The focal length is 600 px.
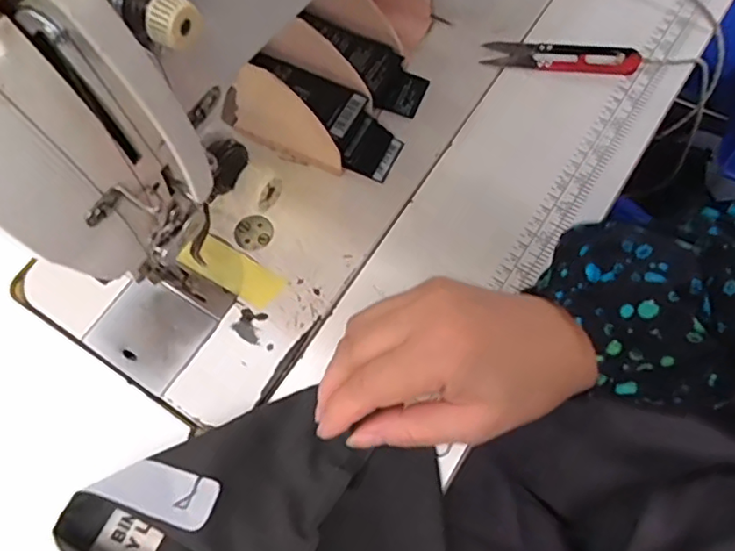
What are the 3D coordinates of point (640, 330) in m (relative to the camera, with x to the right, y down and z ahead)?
(0.133, 0.027, 0.287)

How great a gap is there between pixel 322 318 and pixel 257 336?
0.041 meters

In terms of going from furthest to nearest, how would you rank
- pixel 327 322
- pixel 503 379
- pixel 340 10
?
1. pixel 340 10
2. pixel 327 322
3. pixel 503 379

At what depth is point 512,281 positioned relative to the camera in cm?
36.5

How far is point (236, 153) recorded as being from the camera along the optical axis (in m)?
0.261

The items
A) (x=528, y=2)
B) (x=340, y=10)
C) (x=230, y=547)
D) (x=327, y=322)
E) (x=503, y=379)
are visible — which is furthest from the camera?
(x=528, y=2)

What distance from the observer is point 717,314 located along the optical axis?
0.999 feet

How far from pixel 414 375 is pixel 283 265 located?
0.147 meters

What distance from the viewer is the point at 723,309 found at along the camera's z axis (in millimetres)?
305

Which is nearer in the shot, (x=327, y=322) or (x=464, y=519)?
(x=327, y=322)

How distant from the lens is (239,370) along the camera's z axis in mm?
354

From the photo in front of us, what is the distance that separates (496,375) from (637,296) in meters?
0.085

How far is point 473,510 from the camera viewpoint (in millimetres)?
419

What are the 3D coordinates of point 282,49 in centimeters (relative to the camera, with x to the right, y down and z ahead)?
(-5.5, -14.5, 39.1)

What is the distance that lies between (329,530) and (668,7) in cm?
42.6

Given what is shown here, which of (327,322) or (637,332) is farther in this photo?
(327,322)

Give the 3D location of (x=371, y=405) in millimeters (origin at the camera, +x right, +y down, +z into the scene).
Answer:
(2, 60, 272)

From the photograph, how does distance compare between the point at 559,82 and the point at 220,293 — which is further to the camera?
the point at 559,82

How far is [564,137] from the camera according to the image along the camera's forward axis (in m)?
0.402

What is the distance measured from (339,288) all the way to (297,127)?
10.5cm

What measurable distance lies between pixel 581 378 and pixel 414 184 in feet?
0.569

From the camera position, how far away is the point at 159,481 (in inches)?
12.19

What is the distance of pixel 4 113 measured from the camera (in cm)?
17.6
